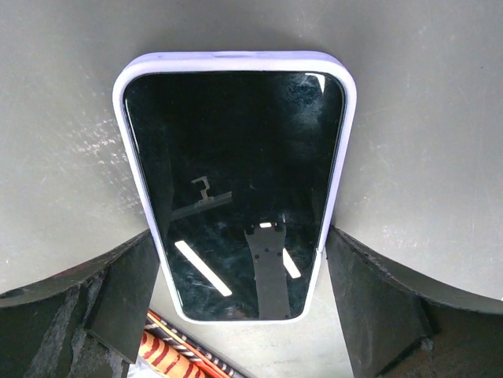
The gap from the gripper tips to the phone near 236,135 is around 0.059 meters.
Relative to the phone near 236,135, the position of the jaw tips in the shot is lower.
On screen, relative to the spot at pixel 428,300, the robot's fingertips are higher.
